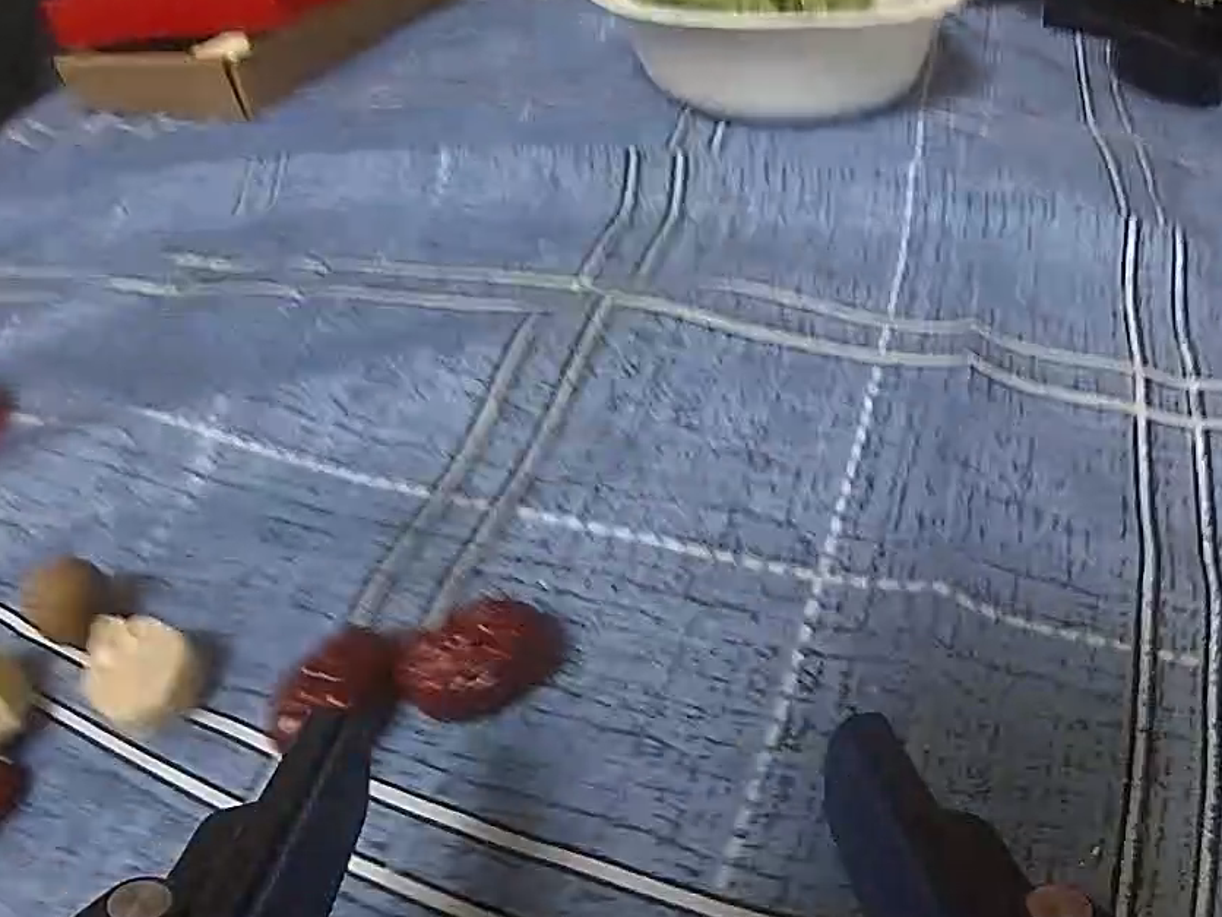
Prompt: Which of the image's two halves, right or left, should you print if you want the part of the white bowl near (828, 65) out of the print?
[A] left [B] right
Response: A

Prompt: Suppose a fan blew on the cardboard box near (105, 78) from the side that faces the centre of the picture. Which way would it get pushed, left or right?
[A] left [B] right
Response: A

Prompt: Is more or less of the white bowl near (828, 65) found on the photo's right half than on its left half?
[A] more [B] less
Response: A

